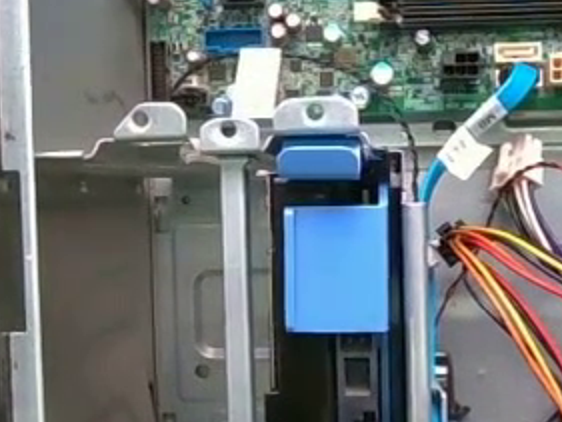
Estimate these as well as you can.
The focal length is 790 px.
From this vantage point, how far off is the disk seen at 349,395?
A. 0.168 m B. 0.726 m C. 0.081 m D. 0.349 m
A. 0.168 m
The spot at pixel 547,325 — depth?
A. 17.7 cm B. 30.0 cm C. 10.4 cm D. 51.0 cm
B. 30.0 cm
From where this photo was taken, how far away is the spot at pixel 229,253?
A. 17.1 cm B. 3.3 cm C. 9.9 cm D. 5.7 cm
A. 17.1 cm
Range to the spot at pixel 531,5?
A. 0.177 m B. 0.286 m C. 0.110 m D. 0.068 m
B. 0.286 m
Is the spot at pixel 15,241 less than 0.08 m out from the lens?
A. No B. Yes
A. No
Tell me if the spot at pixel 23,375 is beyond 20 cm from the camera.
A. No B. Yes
A. No
